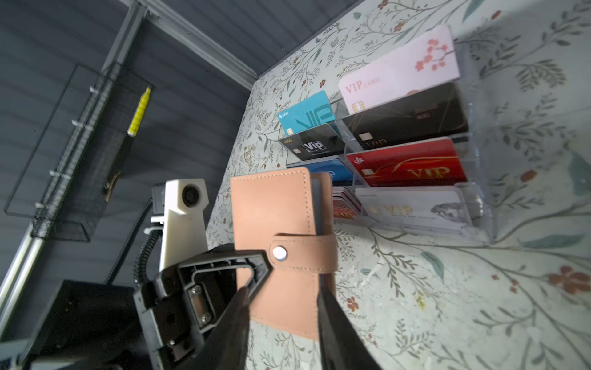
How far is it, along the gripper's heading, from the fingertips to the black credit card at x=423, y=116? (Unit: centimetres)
9.8 centimetres
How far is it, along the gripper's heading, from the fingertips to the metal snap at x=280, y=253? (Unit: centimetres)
4.2 centimetres
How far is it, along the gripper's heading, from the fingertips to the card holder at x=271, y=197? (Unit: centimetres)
6.3 centimetres
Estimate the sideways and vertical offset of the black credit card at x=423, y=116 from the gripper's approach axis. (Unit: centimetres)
right: 10.8 centimetres, up: 5.7 centimetres
